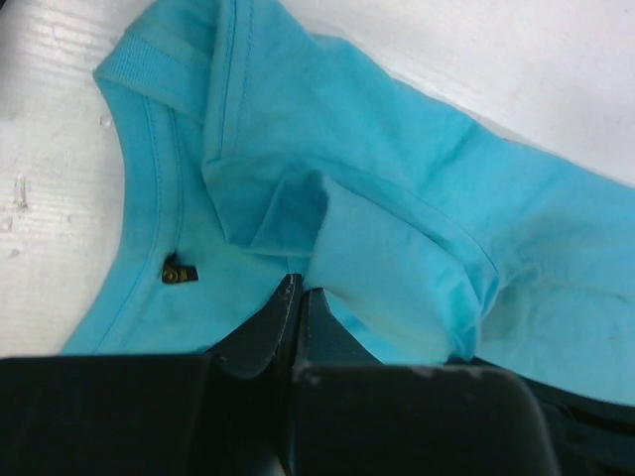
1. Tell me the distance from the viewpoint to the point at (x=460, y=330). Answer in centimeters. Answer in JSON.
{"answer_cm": 25.2}
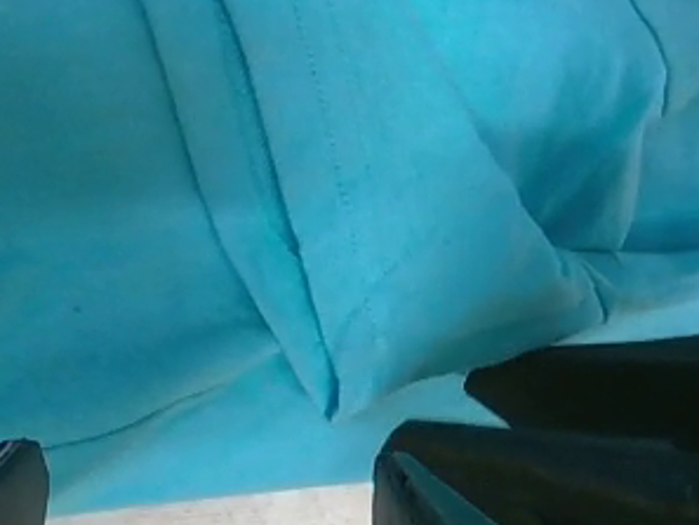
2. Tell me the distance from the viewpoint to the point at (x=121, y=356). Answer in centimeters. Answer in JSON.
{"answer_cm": 18.9}
